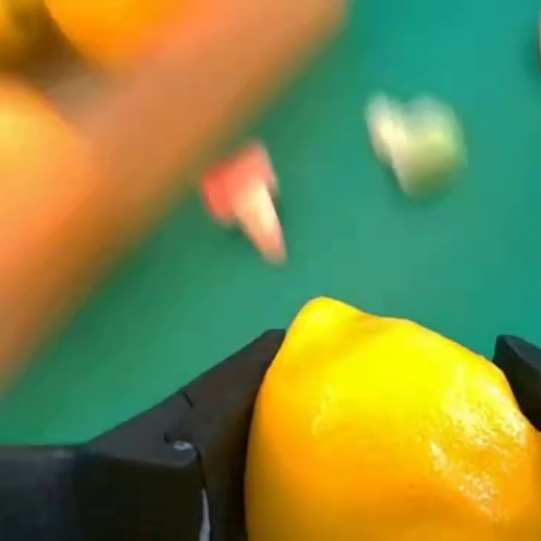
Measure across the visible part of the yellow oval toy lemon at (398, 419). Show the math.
Physical size ~ 4.2 cm
Opposite edges: (254, 419), (525, 419)
Size in pixels = 525 - 254 = 271 px
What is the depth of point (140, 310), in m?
0.175
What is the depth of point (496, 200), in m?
0.194
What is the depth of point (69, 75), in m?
0.204
